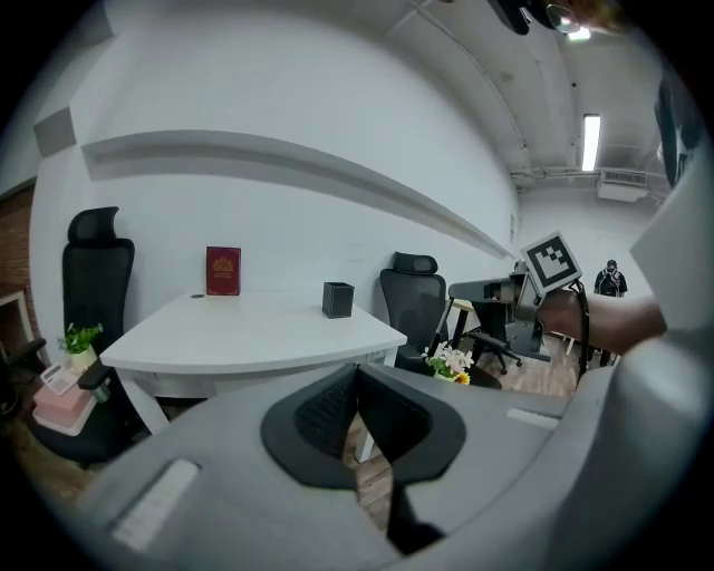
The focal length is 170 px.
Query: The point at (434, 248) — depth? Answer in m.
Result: The point at (434, 248) is at a depth of 1.448 m.
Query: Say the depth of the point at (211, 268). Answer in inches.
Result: Along the camera's viewing axis, the point at (211, 268) is 24.3 in out.
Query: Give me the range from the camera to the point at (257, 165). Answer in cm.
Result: From where the picture was taken, the point at (257, 165) is about 66.2 cm away.
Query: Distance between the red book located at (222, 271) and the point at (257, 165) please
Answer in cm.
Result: The distance from the red book located at (222, 271) to the point at (257, 165) is 54.5 cm.
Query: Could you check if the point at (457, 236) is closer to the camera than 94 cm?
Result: No.
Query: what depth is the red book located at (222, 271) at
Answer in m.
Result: Looking through the camera, the red book located at (222, 271) is about 0.643 m away.
